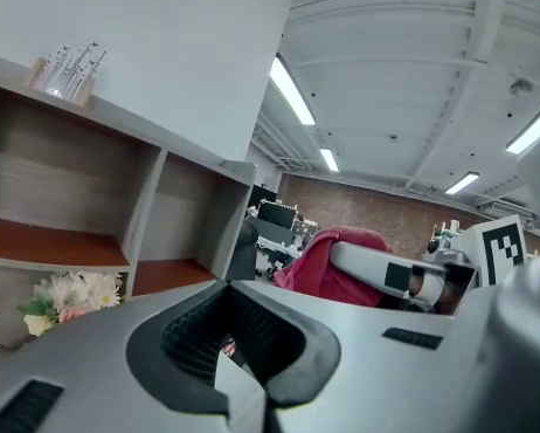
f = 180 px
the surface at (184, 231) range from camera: 464 mm
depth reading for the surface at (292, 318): 75 mm
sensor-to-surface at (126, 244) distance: 249 mm
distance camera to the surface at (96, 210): 249 mm
